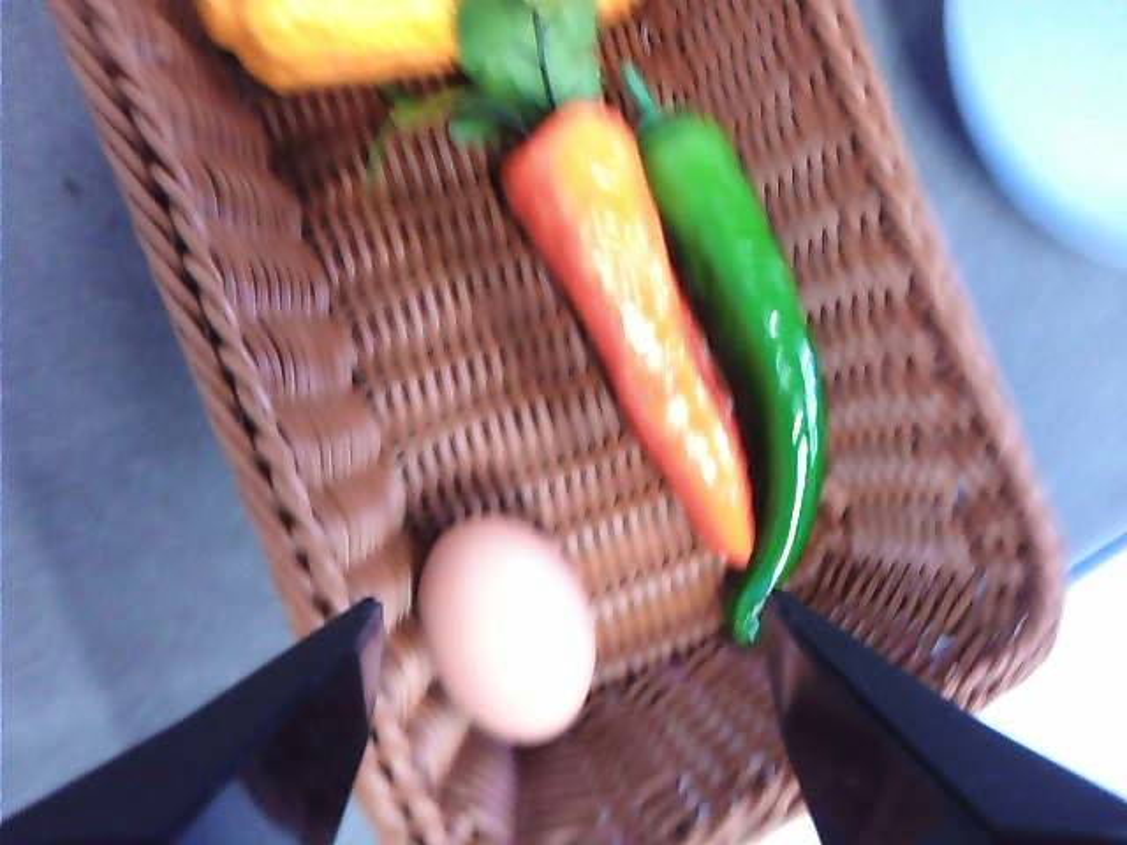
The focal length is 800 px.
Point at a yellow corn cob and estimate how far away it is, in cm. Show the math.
Position in the image: (300, 44)
Endpoints: (224, 45), (456, 45)
Size in the image = 456 - 224 = 232 px
Actual size ≈ 5.8 cm
Depth = focal length * actual size / size in the image = 800 * 5.8 / 232 = 20.0 cm
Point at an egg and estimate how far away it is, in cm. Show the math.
Position in the image: (506, 617)
Endpoints: (468, 520), (551, 739)
Size in the image = sqrt((551 - 468)^2 + (739 - 520)^2) = 234 px
Actual size ≈ 6.0 cm
Depth = focal length * actual size / size in the image = 800 * 6.0 / 234 = 20.5 cm
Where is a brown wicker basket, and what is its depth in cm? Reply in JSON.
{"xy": [397, 370], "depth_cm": 23.4}
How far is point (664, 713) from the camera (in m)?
0.23
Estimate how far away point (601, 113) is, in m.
0.22
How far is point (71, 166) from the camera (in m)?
0.23
